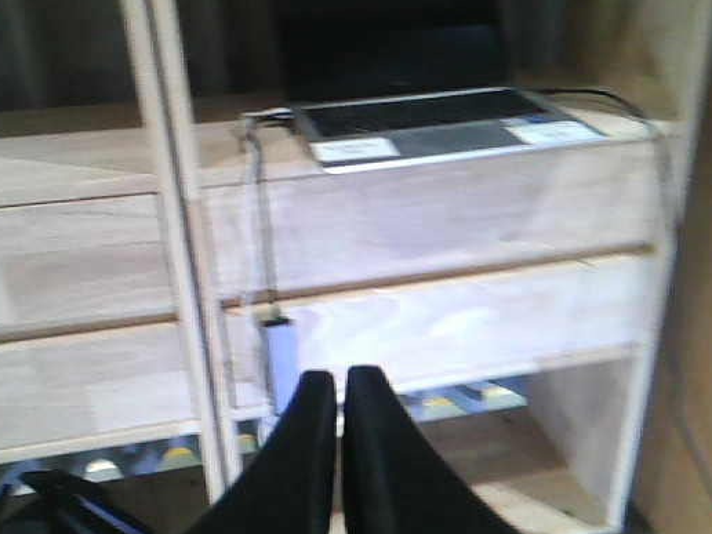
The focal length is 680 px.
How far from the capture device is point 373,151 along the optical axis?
700 millimetres

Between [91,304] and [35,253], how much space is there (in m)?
0.079

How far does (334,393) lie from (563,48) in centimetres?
102.7

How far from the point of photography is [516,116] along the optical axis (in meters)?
0.785

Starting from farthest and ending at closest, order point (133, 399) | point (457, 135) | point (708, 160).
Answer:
point (708, 160), point (133, 399), point (457, 135)

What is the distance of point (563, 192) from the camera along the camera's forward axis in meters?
0.805

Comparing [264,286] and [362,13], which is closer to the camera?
[264,286]

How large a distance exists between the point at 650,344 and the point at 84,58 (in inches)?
34.55

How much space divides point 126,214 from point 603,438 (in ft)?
2.652

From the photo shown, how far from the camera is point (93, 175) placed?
26.73 inches

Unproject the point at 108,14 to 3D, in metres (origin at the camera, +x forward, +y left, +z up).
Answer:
(0.941, 0.345, 0.352)

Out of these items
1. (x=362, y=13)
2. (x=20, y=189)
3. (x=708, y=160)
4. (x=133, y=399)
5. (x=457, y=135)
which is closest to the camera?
(x=20, y=189)

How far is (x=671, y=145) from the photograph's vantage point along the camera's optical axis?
80.8cm

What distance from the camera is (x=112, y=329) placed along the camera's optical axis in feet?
2.462

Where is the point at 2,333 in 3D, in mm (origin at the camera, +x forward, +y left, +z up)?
(724, 374, -70)

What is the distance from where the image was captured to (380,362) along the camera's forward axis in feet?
2.790

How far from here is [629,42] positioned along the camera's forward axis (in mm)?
871

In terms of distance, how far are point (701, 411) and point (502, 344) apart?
39.1 cm

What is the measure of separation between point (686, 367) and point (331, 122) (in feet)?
2.238

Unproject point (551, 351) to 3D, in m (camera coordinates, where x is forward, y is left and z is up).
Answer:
(0.906, -0.255, -0.110)

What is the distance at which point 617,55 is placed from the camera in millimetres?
902

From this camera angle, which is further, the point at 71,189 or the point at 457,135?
the point at 457,135

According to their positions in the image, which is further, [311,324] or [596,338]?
[596,338]
